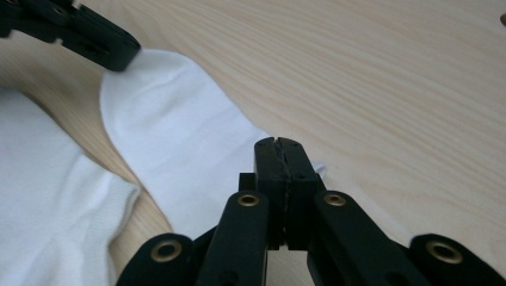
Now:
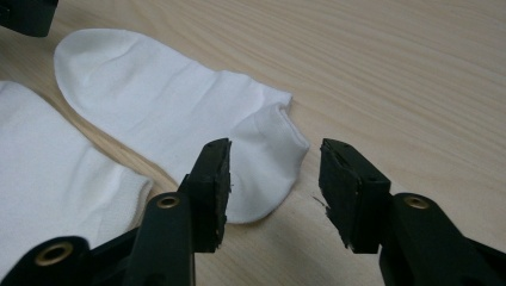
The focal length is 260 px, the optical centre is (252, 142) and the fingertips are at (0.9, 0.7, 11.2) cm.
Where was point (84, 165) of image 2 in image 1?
[75, 171]
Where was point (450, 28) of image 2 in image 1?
[426, 50]
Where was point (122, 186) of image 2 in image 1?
[110, 193]
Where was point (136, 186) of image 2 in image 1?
[124, 193]
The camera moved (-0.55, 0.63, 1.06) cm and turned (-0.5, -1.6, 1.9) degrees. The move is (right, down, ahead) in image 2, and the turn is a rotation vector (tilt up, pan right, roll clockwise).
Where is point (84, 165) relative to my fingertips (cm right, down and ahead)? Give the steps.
In image 1: (75, 171)
Lens distortion: small
Corrected for the turn = (75, 171) rotated by (0.5, 1.6, -1.9) degrees = (87, 174)
Shift in y = 174 - 165 = 9 px, too small to triangulate
Estimated depth ≈ 14.0 cm
Right of the camera = (x - centre x) · depth / focal length = (84 - 252) · 14.0 / 260 = -9.0 cm
Down from the camera = (y - centre y) · depth / focal length = (165 - 142) · 14.0 / 260 = 1.2 cm
Offset = (right, down, depth) - fingertips = (-9.0, 1.2, 14.0) - (0.9, 0.7, 11.2) = (-9.9, 0.5, 2.8) cm
Between the fingers? no
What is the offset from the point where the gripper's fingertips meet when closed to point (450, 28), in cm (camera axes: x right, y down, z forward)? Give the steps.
In image 1: (426, 50)
Lens distortion: small
Corrected for the turn = (426, 50) rotated by (0.5, 1.6, -1.9) degrees = (434, 40)
Shift in x = 434 - 450 = -16 px
Pixels from centre = 434 - 252 = 182 px
Depth = (focal length · move right - pixels from centre · move ahead) / shift = (260 · (-0.55) - 182 · 1.06) / (-16) = (-143 - 192.92) / (-16) = -335.92 / (-16) = 21.0 cm
Right of the camera ≈ 16.1 cm
Down from the camera ≈ -9.4 cm
Offset = (right, down, depth) - fingertips = (16.1, -9.4, 21.0) - (0.9, 0.7, 11.2) = (15.2, -10.1, 9.8) cm
Between the fingers? no
